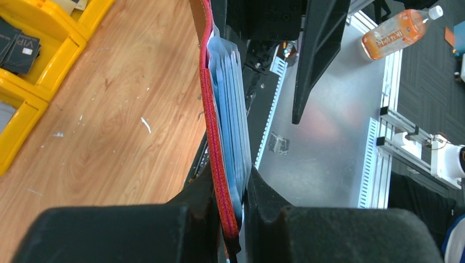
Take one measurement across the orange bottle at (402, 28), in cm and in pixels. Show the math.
True size ≈ 9.6 cm
Endpoints: (395, 16), (411, 44)
Apparent size = √((411 - 395)² + (44 - 16)²) = 32 px
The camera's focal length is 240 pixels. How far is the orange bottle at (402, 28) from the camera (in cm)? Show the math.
Depth = focal length × true size / apparent size = 240 × 9.6 / 32 = 72.0 cm
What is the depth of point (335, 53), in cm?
16.3
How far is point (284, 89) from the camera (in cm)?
60.8
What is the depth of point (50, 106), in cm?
38.4
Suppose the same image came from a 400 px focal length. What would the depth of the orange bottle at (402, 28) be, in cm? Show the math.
Depth = focal length × true size / apparent size = 400 × 9.6 / 32 = 120.0 cm
